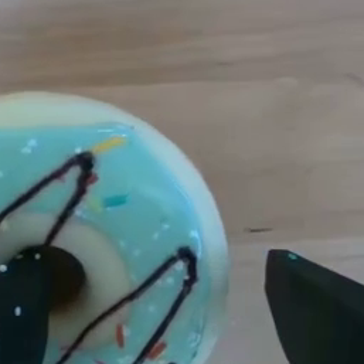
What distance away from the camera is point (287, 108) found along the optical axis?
0.119m

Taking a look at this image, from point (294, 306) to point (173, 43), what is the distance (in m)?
0.064

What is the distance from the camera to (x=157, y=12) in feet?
0.353

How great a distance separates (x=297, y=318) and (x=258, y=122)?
0.048m

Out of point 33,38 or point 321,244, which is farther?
point 321,244

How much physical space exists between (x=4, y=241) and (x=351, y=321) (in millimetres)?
63

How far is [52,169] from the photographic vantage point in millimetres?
86

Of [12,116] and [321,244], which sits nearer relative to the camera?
[12,116]

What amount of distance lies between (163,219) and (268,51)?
0.051 m

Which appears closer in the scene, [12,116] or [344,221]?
[12,116]

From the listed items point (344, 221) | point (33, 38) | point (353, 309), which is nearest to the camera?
point (353, 309)

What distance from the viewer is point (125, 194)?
0.089 meters

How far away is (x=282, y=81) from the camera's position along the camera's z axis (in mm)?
117

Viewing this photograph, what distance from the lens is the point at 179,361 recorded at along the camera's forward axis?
9.7 centimetres

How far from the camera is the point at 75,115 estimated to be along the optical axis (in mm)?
87

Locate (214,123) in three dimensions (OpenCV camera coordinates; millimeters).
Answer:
(8, -14, 117)

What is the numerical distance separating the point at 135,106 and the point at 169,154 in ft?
0.077

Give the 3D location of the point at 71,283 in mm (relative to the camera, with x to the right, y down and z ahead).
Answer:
(-22, 21, 91)

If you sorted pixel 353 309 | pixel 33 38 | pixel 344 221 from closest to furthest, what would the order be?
1. pixel 353 309
2. pixel 33 38
3. pixel 344 221

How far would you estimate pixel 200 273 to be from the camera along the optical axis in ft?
0.312

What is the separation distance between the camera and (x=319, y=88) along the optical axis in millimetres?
119

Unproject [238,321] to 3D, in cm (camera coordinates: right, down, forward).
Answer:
(1.5, 3.9, 13.2)

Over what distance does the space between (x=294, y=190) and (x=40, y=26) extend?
0.247ft
